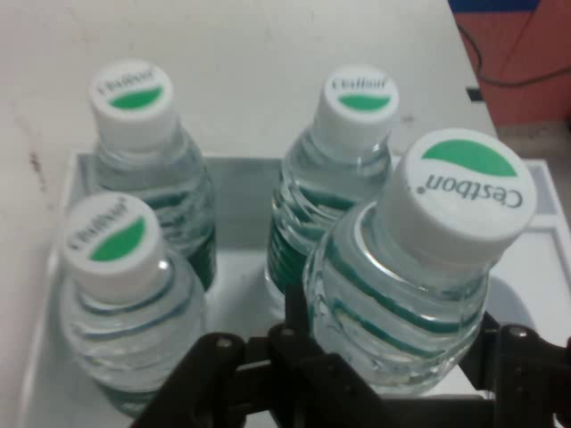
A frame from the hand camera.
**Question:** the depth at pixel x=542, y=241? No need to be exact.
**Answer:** Approx. 33 centimetres

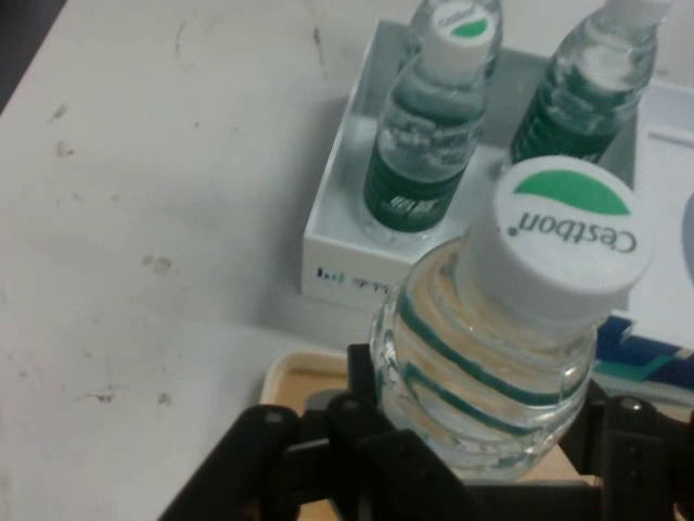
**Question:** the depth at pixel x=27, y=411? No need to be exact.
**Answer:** Approx. 40 centimetres

